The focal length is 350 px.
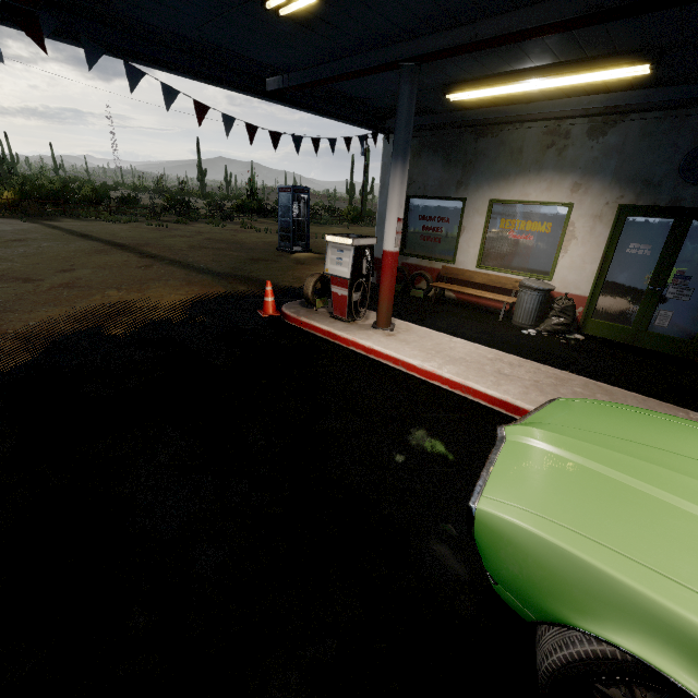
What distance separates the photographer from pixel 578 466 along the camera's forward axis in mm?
2070

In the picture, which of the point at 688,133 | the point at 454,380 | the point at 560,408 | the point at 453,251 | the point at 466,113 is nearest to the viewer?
the point at 560,408

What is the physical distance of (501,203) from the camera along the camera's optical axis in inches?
313

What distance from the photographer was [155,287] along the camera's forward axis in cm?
876

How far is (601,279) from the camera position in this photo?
278 inches

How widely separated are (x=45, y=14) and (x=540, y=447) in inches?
283

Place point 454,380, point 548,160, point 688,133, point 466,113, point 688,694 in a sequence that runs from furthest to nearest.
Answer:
1. point 466,113
2. point 548,160
3. point 688,133
4. point 454,380
5. point 688,694

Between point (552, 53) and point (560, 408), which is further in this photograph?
point (552, 53)

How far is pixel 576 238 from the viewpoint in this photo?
7.11 m

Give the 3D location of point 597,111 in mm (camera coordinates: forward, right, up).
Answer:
(6230, 4429, 4235)

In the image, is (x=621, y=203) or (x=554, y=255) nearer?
(x=621, y=203)

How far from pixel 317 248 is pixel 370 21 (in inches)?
536

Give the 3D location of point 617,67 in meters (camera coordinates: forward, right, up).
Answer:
(4.73, 3.64, 3.82)

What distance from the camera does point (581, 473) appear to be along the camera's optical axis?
2.01 meters

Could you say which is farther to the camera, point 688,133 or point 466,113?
point 466,113

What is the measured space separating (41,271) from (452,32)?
10969 mm

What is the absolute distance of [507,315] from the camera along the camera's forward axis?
27.3ft

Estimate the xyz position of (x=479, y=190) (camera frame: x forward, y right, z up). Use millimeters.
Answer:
(8148, 3043, 3705)

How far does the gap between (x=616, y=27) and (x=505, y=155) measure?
366 cm

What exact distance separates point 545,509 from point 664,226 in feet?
23.4

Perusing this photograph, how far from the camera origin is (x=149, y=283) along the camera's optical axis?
9117mm

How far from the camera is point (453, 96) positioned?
6.16 meters

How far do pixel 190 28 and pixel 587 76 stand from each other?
5.51 m
